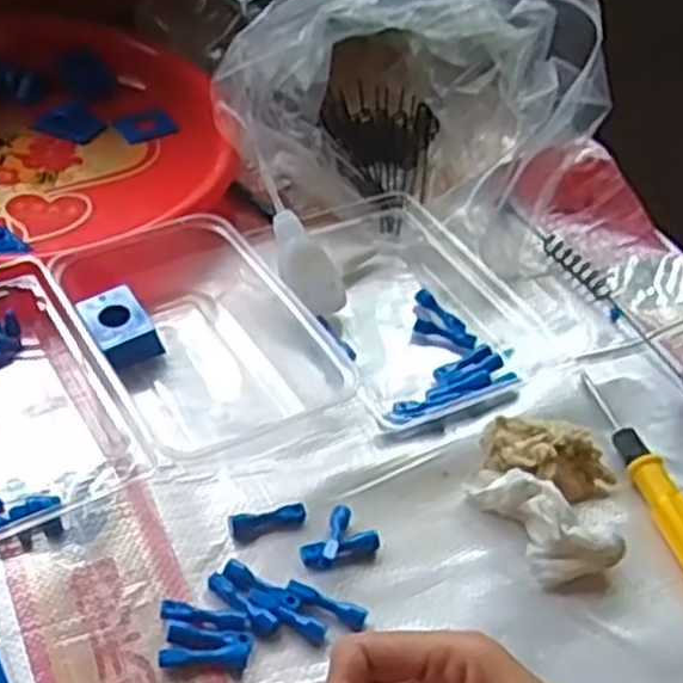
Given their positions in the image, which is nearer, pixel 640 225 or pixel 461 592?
pixel 461 592

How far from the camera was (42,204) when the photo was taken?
0.592 m

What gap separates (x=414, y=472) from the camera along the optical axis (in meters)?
0.469

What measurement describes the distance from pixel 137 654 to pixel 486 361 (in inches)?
9.93

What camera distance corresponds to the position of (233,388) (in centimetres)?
49.8

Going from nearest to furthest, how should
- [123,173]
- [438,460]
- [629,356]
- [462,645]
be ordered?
[462,645]
[438,460]
[629,356]
[123,173]

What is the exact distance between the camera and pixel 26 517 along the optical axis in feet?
1.338

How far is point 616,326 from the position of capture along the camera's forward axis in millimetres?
584

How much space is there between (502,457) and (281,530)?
0.393 ft

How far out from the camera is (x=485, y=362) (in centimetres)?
52.0

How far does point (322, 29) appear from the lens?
0.604 m

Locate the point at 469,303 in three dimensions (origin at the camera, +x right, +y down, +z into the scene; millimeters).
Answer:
(75, -22, 560)

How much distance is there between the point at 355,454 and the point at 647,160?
1.396 meters

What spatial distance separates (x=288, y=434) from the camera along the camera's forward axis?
476 millimetres

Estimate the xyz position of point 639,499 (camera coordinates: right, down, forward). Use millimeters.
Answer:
(149, 80, 477)

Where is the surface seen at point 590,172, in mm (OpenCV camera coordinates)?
(171, -117, 669)

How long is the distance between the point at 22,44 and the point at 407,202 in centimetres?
33.4

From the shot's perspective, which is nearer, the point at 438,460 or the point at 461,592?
the point at 461,592

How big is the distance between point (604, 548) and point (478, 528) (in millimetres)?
58

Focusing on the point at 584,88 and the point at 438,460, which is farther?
the point at 584,88

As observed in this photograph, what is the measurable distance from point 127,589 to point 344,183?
0.329 m

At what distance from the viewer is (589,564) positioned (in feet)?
1.418

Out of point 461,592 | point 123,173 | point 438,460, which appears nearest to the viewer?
point 461,592
